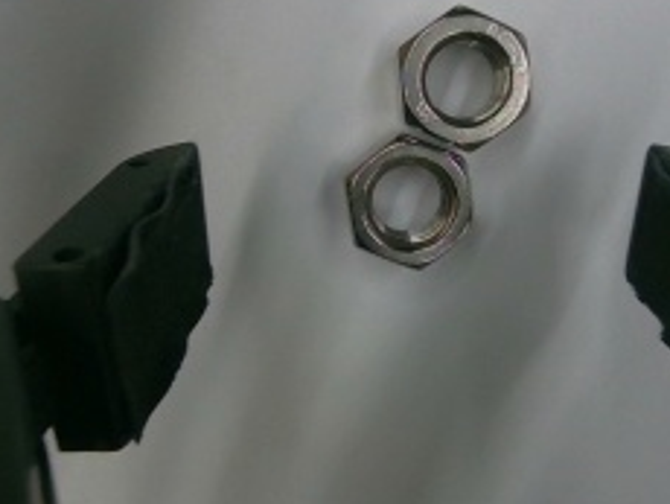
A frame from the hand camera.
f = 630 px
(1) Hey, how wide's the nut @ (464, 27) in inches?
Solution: 0.9
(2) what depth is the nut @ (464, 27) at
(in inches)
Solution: 4.1
